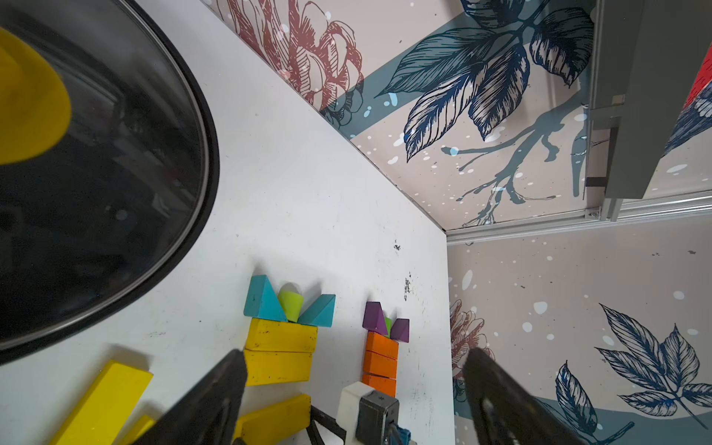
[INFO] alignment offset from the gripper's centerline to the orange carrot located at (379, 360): 4 centimetres to the right, 31 centimetres down.
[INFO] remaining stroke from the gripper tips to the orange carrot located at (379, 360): 22 centimetres.
